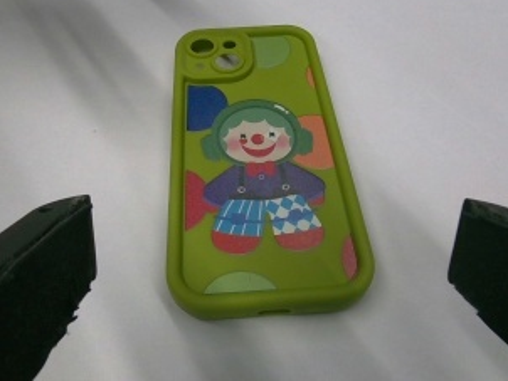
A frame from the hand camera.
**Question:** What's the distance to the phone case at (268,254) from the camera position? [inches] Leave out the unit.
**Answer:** 5.3

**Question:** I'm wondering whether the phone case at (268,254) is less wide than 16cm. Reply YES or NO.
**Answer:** YES

